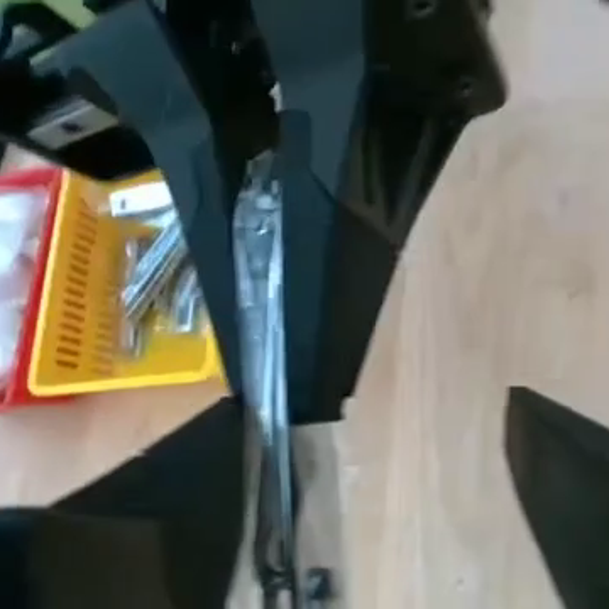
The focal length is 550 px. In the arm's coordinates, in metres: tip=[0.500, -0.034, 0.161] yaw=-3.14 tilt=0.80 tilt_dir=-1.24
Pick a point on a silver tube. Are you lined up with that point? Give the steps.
Silver tube: pixel (264, 366)
Spot straight below the gripper: (383, 405)
Offset right in the image: about -0.013 m
Offset up in the image: about 0.001 m
Image right, in the arm's axes = (cos(yaw), sin(yaw)) = (cos(-3.14), sin(-3.14)) = (-1.000, -0.002)
Image up, in the arm's axes = (-sin(yaw), cos(yaw)) = (0.002, -1.000)
Move = offset right * image right + offset up * image up = -0.013 * (-1.000, -0.002) + 0.001 * (0.002, -1.000) = (0.013, -0.001) m
Goal = tip + move = (0.500, -0.034) + (0.013, -0.001) = (0.513, -0.035) m
Distance to move = sqrt(0.013^2 + (-0.001)^2) = 0.013 m
Lined up (within 0.02 m)? 0.013 < 0.02, so yes
